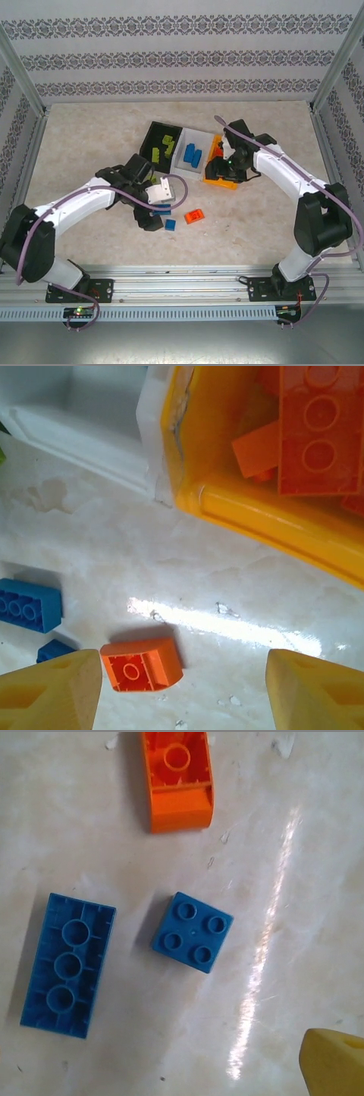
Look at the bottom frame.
<question>How far does the hand have to reach forward to get level with the orange brick located at (x=177, y=780)?
A. 4 inches
B. 6 inches</question>
<answer>A</answer>
<question>remaining end effector advance to the long blue brick located at (x=68, y=965)?
A. 1 inch
B. 2 inches
C. 4 inches</question>
<answer>B</answer>
<question>how far forward along the gripper's pointing direction is the small blue brick located at (x=193, y=931) relative to the finger tips
A. 3 inches
B. 5 inches</question>
<answer>A</answer>
<question>camera view, up or down, to get the fingers pointed at the orange brick located at (x=177, y=780)
A. up
B. down</question>
<answer>A</answer>
<question>Does the hand's line of travel pass the long blue brick located at (x=68, y=965) at a distance of 0.9 inches or less?
A. No
B. Yes</question>
<answer>A</answer>
